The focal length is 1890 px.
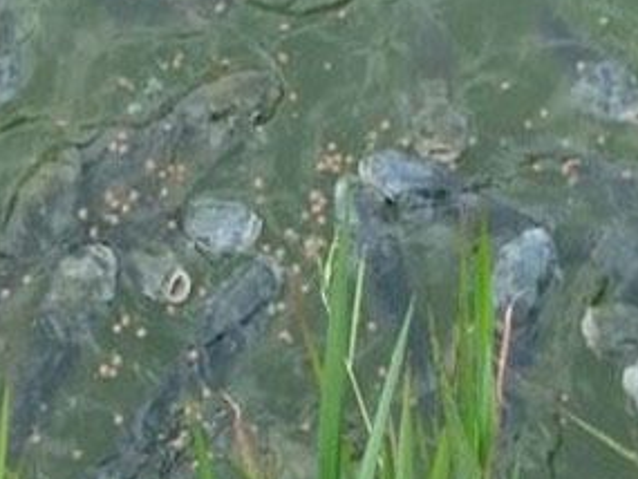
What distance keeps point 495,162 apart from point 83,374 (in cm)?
122

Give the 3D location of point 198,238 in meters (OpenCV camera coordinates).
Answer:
(-0.30, 0.00, 4.72)

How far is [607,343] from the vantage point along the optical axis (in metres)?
4.59

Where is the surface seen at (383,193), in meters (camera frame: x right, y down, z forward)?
(0.16, -0.12, 4.75)

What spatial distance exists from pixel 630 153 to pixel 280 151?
91cm

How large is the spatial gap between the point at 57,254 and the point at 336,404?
6.68 ft

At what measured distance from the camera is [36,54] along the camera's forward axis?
5087 mm

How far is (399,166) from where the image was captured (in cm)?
479

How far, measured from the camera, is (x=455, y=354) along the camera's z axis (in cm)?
312

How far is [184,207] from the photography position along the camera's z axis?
478cm

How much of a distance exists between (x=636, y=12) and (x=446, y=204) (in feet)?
2.96

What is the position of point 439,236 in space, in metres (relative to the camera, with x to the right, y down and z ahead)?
(0.30, -0.01, 4.75)

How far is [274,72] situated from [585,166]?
0.85 m

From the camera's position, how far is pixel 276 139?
4936 mm

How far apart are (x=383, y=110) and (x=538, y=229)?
0.55 metres

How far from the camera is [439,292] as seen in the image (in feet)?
15.4

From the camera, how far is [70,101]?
500 centimetres

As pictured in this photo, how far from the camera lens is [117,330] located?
461cm
